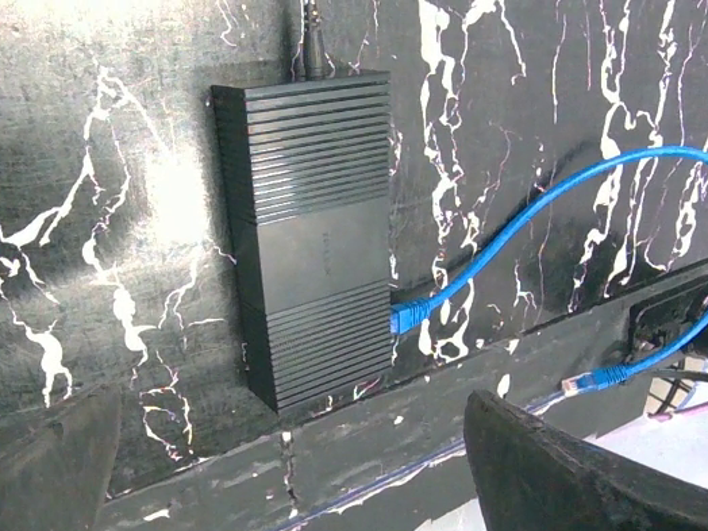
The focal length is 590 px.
[request] can u tell if the loose connector located at (595, 383) is left or right of gripper
[reply] Pretty sure it's right.
[request] Tell me if the tool tip is pointed at the ribbed black box located at (310, 243) with no more than 20 millimetres of miss. (yes/no)
[reply] no
[request] How far forward along the gripper's pointing direction does the loose connector located at (595, 383) sit relative to the gripper's fingertips?
[reply] Looks like 159 millimetres.
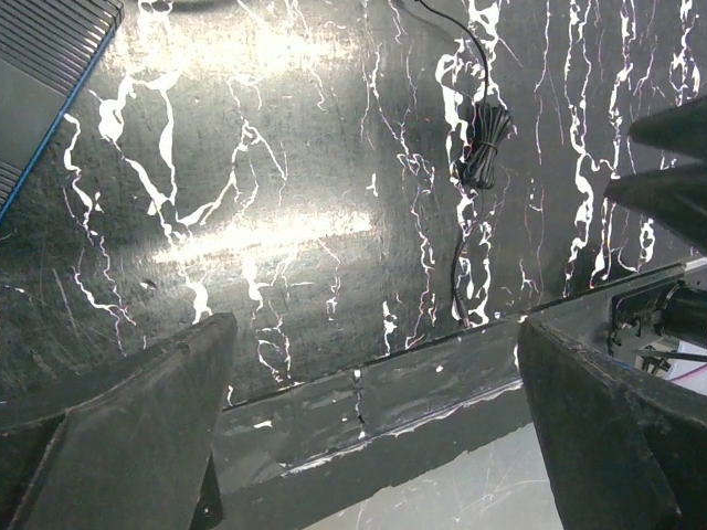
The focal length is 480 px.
[request] can u tell if the switch located at (0, 110) is left or right of gripper
[reply] Pretty sure it's left.
[request] How far forward along the gripper's pointing direction does the switch located at (0, 110) sit relative to the gripper's fingertips?
[reply] Looks like 102 millimetres.
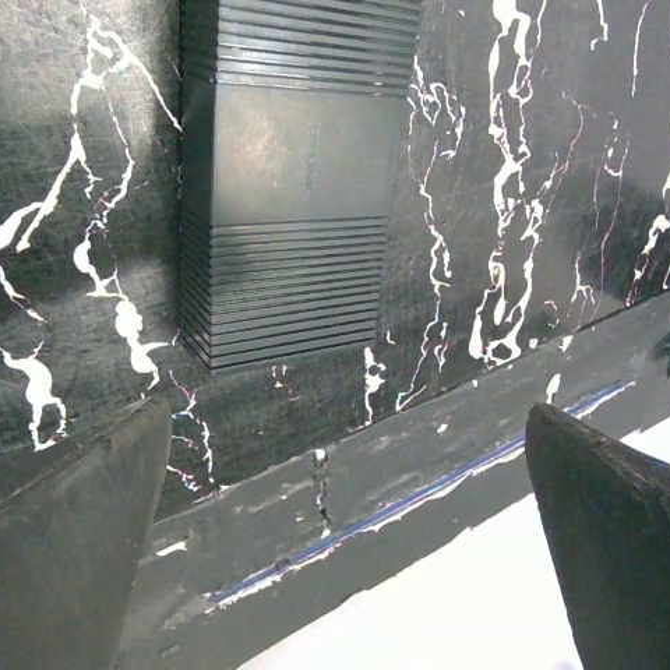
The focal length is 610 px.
[request] can u tell if the switch located at (292, 183) is left or right of gripper
[reply] Pretty sure it's left.
[request] How far forward along the gripper's pointing direction does the switch located at (292, 183) sit relative to the gripper's fingertips?
[reply] Looks like 71 millimetres.
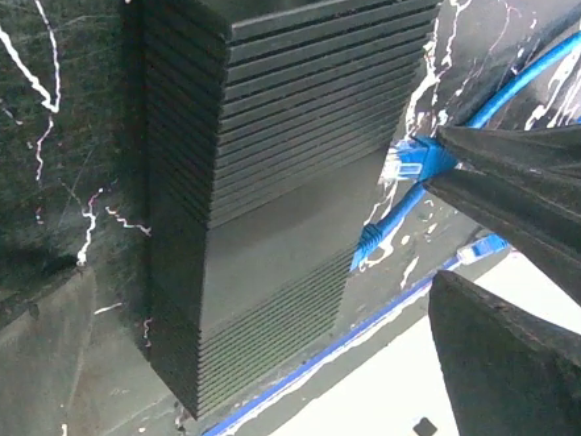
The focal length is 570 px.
[request] can u tell if the held plug located at (405, 161) is left or right of gripper
[reply] Pretty sure it's right.
[request] How far forward along the gripper's pointing direction does the switch located at (273, 156) sit relative to the gripper's fingertips?
[reply] Looks like 8 millimetres.
